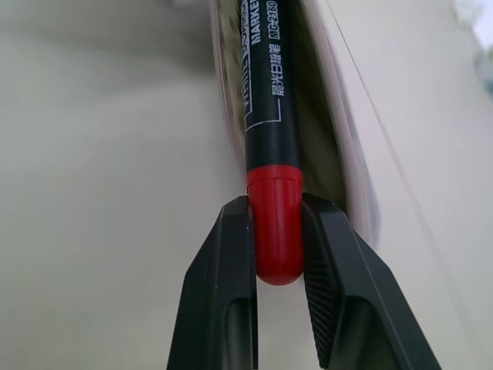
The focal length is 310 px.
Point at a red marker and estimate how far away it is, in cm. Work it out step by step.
Location: (265, 93)
Edge pixels: (245, 143), (298, 140)
Size in the image = sqrt((298 - 245)**2 + (143 - 140)**2) = 53 px
Real size ~ 1.7 cm
Depth = focal length * real size / size in the image = 310 * 1.7 / 53 = 9.9 cm
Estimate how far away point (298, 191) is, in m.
0.09
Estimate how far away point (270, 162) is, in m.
0.09
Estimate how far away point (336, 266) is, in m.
0.06
